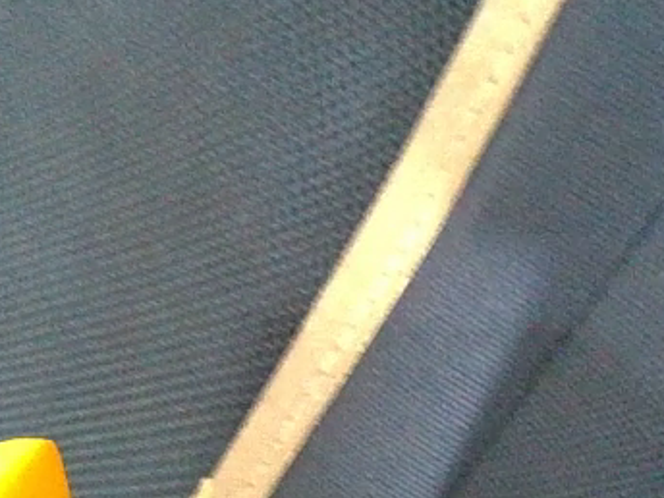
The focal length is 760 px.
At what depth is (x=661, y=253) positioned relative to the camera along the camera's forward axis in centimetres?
7.8

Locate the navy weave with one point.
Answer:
(207, 178)

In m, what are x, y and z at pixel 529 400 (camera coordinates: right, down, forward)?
(0.023, 0.017, 0.086)

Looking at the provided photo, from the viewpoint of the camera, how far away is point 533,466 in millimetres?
84

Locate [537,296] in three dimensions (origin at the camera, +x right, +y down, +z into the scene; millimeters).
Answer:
(24, 5, 87)

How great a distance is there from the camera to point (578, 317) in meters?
0.084

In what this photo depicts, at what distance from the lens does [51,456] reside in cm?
9.1

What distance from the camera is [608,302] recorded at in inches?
3.21

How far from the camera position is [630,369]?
7.8 cm

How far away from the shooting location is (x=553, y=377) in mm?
84

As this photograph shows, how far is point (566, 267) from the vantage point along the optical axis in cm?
8.6
